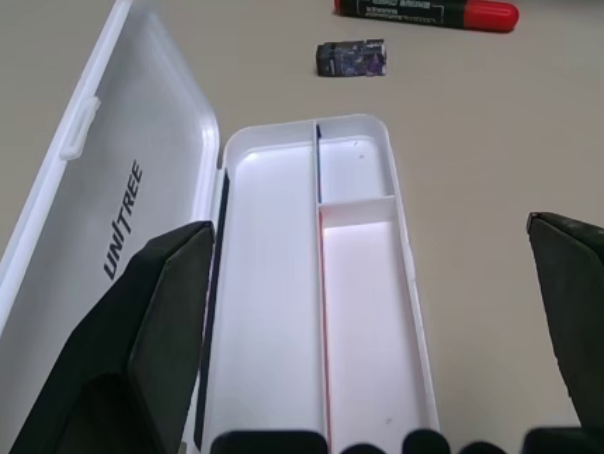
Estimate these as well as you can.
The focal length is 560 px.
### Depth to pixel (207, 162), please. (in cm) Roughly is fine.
Pixel (207, 162) sits about 27 cm away.

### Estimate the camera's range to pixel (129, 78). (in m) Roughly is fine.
Roughly 0.22 m from the viewpoint.

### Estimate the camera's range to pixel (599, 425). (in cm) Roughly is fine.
It's roughly 9 cm from the lens.

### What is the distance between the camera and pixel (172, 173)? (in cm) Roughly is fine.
Approximately 25 cm.

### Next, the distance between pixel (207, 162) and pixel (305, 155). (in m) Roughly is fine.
About 0.05 m.

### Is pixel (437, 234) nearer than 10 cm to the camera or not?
no

